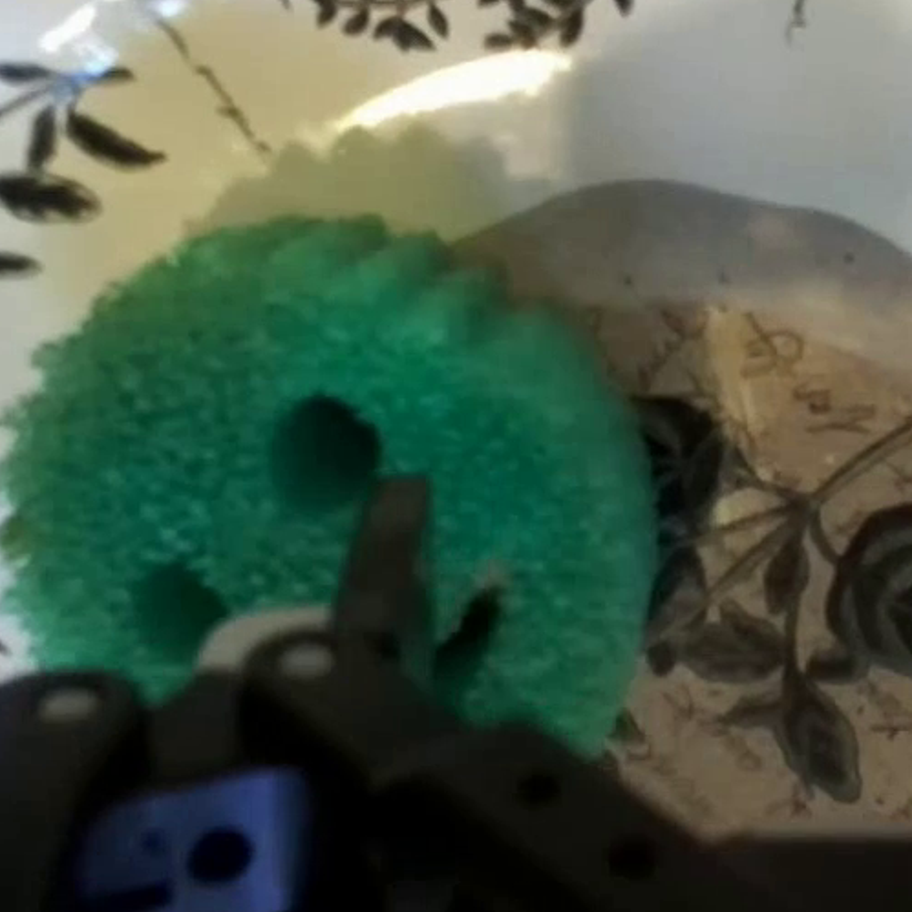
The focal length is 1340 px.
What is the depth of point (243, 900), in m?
0.12
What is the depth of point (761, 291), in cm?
20.2
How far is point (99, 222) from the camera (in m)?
0.22
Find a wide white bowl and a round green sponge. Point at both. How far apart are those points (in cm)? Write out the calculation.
Wide white bowl: pixel (870, 114), depth ≈ 19.0 cm
Round green sponge: pixel (198, 351), depth ≈ 17.8 cm
Difference in the image plane ≈ 9.8 cm
Depth difference = 19.0 - 17.8 = 1.2 cm
Distance = √(difference in the image plane² + depth difference²) = √(9.8² + 1.2²) = 9.9 cm
